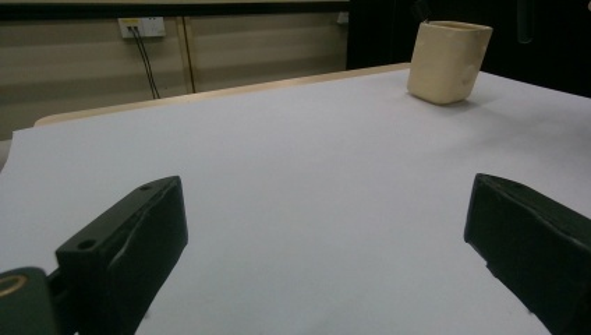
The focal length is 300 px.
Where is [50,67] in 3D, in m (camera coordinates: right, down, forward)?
(-0.945, -0.386, 1.157)

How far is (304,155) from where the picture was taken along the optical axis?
0.324 meters

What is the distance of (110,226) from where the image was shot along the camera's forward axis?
0.212 feet

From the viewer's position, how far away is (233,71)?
1600mm

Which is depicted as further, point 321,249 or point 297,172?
point 297,172

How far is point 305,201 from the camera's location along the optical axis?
0.260 m

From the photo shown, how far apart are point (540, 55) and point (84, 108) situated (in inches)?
65.65

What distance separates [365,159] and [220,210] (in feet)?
0.525

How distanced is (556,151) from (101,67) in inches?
58.43

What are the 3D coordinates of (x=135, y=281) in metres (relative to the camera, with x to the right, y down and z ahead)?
(-0.036, 0.025, 0.067)

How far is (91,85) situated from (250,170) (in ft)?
4.286

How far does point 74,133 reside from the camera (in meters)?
0.351

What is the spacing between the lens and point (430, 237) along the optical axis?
0.745ft

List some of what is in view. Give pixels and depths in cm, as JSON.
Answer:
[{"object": "beige cup", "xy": [448, 60], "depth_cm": 42.5}]

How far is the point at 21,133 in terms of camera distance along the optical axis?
0.350 meters

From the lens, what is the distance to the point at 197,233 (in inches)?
8.80

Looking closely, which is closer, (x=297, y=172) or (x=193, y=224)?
(x=193, y=224)

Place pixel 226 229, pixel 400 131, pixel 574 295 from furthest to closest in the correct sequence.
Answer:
pixel 400 131 → pixel 226 229 → pixel 574 295
